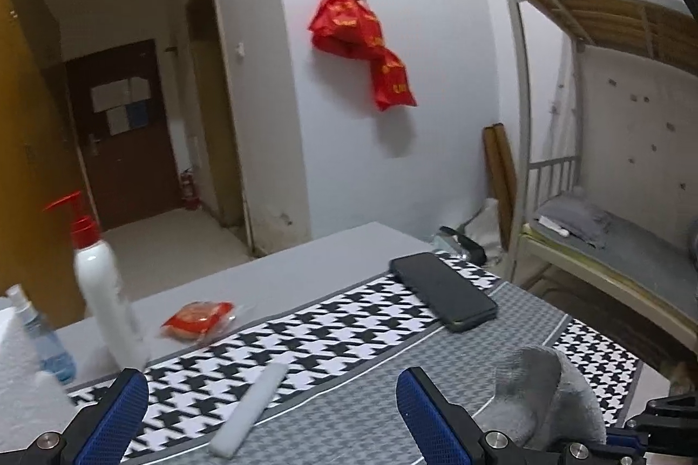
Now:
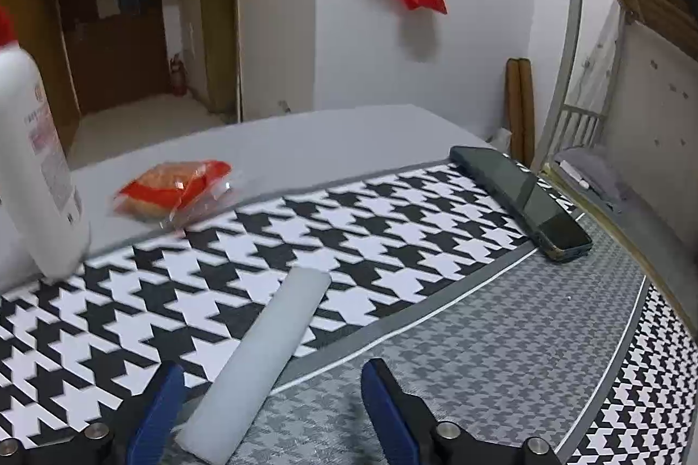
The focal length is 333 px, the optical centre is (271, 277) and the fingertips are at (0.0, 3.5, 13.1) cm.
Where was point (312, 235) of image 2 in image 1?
[282, 344]
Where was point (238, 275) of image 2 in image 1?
[239, 370]
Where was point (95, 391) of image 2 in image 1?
[164, 431]
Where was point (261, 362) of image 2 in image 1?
[249, 411]
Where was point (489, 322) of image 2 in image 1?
[388, 381]
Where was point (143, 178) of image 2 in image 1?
[180, 314]
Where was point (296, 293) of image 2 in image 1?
[269, 376]
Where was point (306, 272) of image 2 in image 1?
[275, 365]
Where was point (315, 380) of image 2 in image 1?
[277, 418]
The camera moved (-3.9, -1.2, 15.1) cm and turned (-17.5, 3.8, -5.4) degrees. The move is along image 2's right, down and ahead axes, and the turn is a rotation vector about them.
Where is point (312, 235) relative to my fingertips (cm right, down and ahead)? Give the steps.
In image 1: (282, 344)
Lens distortion: small
Without the rotation = (282, 344) rotated by (17.5, -3.8, 5.4) degrees = (258, 241)
Parallax in x = 258 - 312 = -54 px
Pixels from centre = 258 - 271 = -13 px
Depth = (focal length * move right - pixels from centre * move ahead) / parallax = (333 * (-3.9) - (-13) * 15.1) / (-54) = (-1298.7 - (-196.3)) / (-54) = -1102.4 / (-54) = 20.4 cm
Right of the camera = (x - centre x) * depth / focal length = (312 - 271) * 20.4 / 333 = 2.5 cm
Down from the camera = (y - centre y) * depth / focal length = (235 - 277) * 20.4 / 333 = -2.6 cm
Offset = (right, down, depth) - fingertips = (2.5, -2.6, 20.4) - (0.0, 3.5, 13.1) = (2.5, -6.1, 7.3) cm
Between the fingers? no
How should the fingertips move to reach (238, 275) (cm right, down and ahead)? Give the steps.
In image 1: (239, 370)
Lens distortion: small
Without the rotation = (239, 370) rotated by (17.5, -3.8, 5.4) degrees = (214, 262)
Parallax in x = 214 - 238 = -24 px
Pixels from centre = 214 - 271 = -57 px
Depth = (focal length * move right - pixels from centre * move ahead) / parallax = (333 * (-3.9) - (-57) * 15.1) / (-24) = (-1298.7 - (-860.7)) / (-24) = -438 / (-24) = 18.2 cm
Right of the camera = (x - centre x) * depth / focal length = (238 - 271) * 18.2 / 333 = -1.8 cm
Down from the camera = (y - centre y) * depth / focal length = (275 - 277) * 18.2 / 333 = -0.1 cm
Offset = (right, down, depth) - fingertips = (-1.8, -0.1, 18.2) - (0.0, 3.5, 13.1) = (-1.8, -3.6, 5.1) cm
Between the fingers? no
